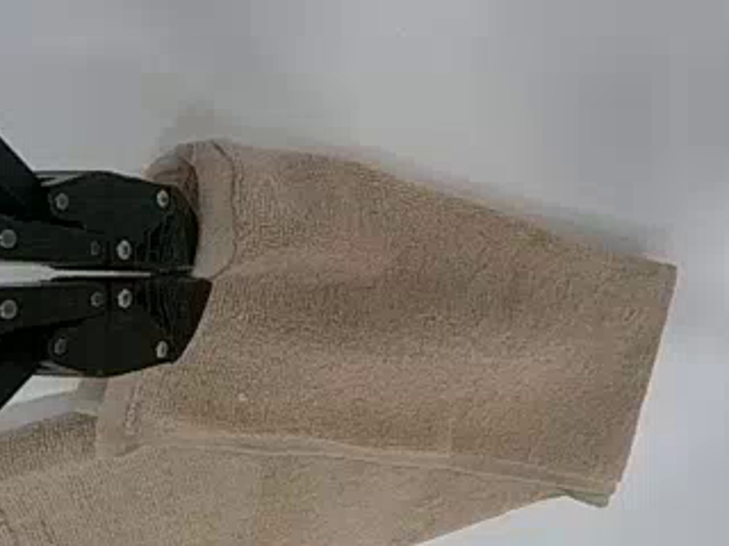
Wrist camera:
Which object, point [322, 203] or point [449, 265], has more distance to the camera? point [449, 265]
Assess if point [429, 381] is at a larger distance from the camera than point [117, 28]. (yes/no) yes
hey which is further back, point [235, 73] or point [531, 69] point [531, 69]
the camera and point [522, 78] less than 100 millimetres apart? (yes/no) no
